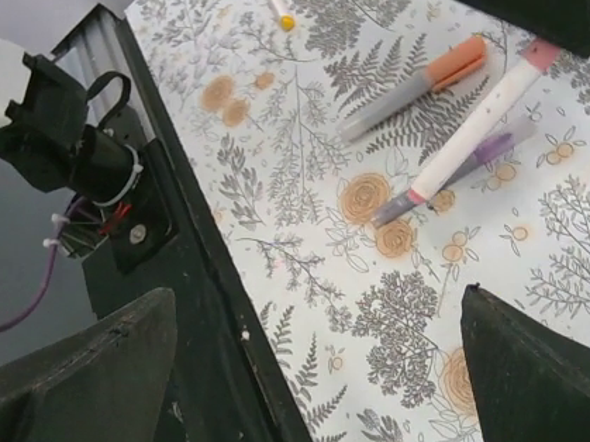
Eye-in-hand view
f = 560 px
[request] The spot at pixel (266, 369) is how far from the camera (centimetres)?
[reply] 38.8 cm
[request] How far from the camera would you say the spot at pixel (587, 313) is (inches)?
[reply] 11.2 in
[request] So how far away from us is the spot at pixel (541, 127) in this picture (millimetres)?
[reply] 339 mm
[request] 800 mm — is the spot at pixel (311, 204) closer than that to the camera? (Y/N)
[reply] Y
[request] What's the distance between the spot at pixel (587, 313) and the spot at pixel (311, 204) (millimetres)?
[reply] 204 mm
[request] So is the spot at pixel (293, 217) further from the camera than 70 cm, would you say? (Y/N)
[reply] N
